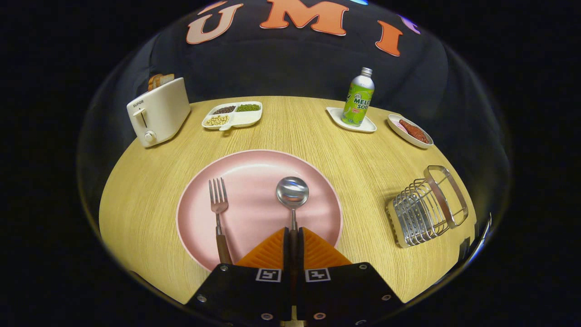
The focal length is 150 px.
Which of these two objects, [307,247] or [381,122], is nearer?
[307,247]

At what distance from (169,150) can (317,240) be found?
0.35 metres

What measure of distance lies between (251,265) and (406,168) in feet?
1.17

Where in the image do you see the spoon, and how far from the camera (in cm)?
(293, 195), 18.1 cm

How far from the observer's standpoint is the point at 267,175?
0.720 ft

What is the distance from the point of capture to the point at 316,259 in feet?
0.28

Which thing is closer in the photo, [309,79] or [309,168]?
[309,168]

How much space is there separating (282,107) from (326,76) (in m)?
0.30

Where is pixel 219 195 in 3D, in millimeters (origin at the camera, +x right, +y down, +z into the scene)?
(-101, 41, 181)

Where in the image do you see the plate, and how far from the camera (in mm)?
(254,165), 229 mm

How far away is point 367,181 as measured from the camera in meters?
0.23

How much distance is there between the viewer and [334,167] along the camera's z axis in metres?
0.26

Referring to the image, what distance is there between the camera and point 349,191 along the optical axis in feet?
0.72

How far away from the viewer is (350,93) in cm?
30.8

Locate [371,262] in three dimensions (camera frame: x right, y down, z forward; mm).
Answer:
(97, 135, 133)

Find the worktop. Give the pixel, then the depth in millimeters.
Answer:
(363, 159), 279 millimeters

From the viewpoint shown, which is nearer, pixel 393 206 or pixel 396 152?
pixel 393 206

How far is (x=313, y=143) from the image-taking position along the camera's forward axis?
299 mm

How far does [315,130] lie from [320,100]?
10.33 inches

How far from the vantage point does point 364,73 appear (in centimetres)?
25.2
